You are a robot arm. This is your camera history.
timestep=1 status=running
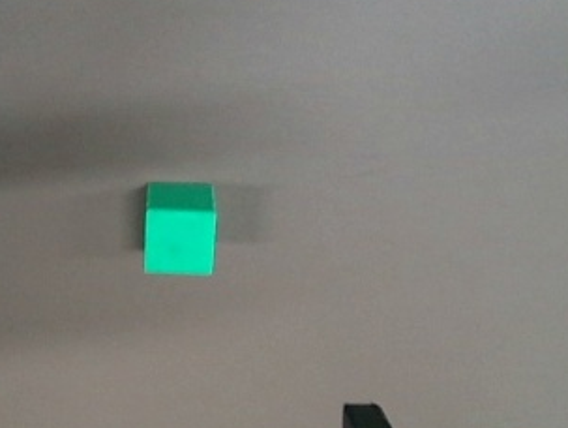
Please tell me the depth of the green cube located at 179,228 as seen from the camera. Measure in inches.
14.3 inches
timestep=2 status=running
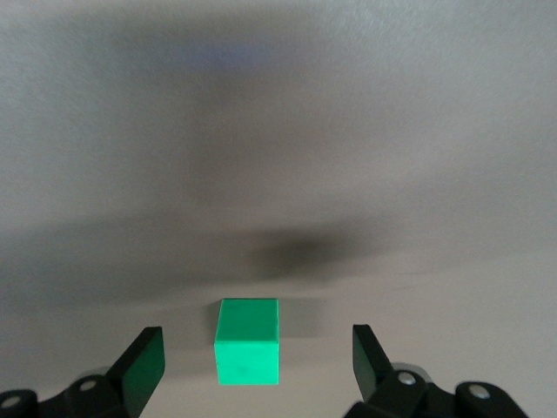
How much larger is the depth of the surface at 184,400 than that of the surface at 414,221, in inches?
2.9 inches
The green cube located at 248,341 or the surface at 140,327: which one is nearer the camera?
the green cube located at 248,341
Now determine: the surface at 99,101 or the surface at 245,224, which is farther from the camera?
the surface at 245,224
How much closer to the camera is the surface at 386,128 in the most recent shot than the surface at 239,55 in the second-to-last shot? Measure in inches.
7.9 inches
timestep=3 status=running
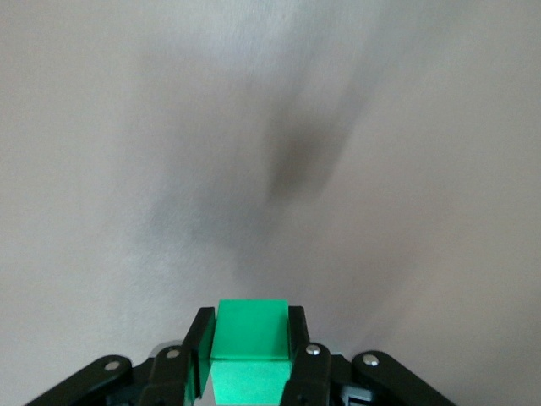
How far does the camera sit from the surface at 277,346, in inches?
5.7 inches
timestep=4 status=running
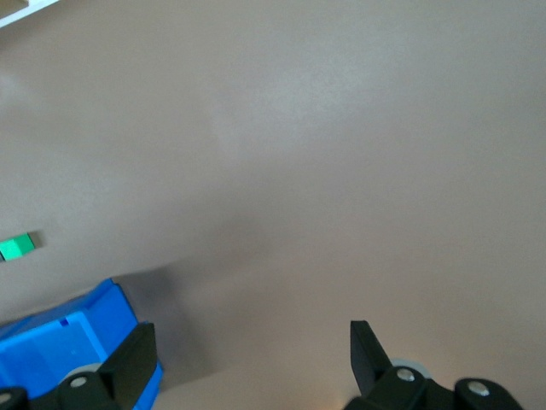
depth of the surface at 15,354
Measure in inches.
27.2 inches
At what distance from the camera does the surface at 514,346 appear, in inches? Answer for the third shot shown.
13.1 inches
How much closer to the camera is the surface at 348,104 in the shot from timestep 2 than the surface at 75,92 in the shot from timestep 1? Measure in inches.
8.0 inches
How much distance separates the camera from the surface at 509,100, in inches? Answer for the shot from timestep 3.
8.9 inches
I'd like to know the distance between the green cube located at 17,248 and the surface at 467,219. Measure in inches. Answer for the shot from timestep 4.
34.3 inches
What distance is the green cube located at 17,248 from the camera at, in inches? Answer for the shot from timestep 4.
24.4 inches
